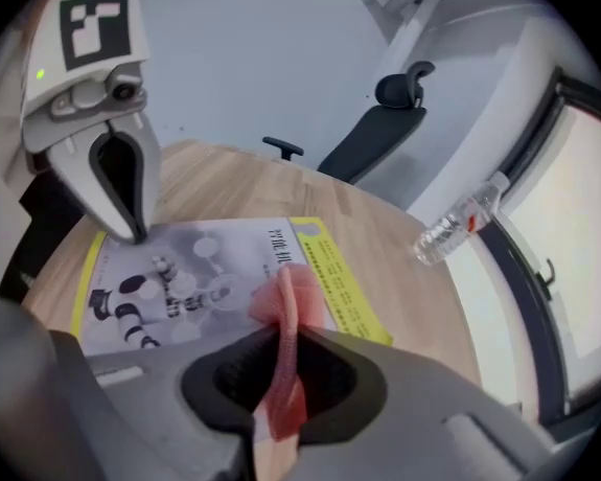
<question>I'm trying to figure out if the pink cloth or the point at [321, 153] is closer to the camera. Which? Format: JSON</question>
<answer>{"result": "pink cloth"}</answer>
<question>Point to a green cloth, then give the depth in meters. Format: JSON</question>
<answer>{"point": null, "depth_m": null}</answer>
